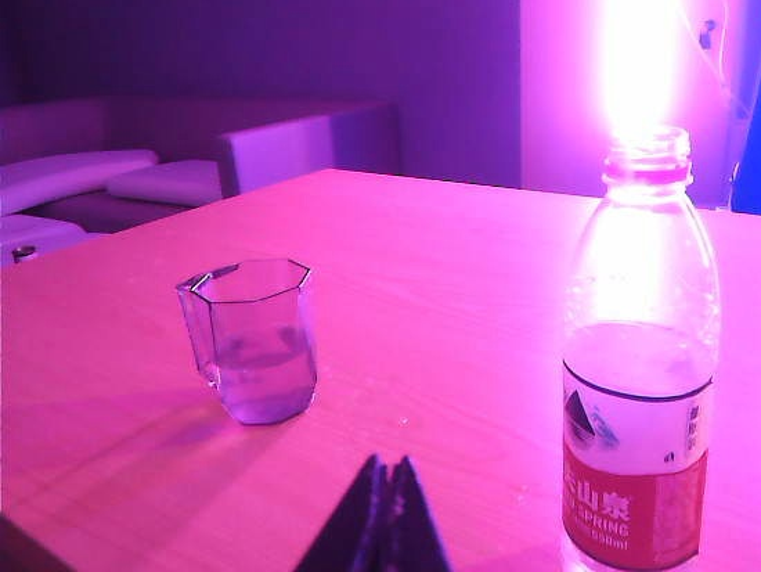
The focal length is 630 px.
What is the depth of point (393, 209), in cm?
97.6
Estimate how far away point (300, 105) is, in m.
2.561
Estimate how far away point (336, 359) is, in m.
0.542
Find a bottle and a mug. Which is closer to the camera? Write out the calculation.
Bottle: pixel (639, 366), depth ≈ 25.0 cm
Mug: pixel (256, 338), depth ≈ 42.4 cm
Comparison: 25.0 < 42.4
Answer: bottle
